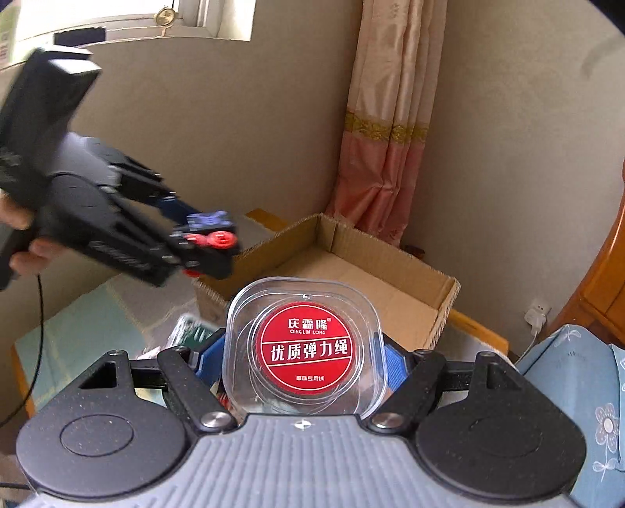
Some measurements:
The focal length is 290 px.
> between pixel column 298, row 148 and pixel column 521, row 337 which is further from camera
pixel column 521, row 337
> How far does pixel column 318, row 129 sit from pixel column 368, row 109 in cm? Leave out the unit.
14.9
> Tell me which of pixel column 137, row 75 and pixel column 368, row 109 sits nearer to the lens.
pixel column 137, row 75
> Compute the depth of pixel column 282, row 50 in camera coordinates. Report lengths in cm. Leave out the unit.
49.4
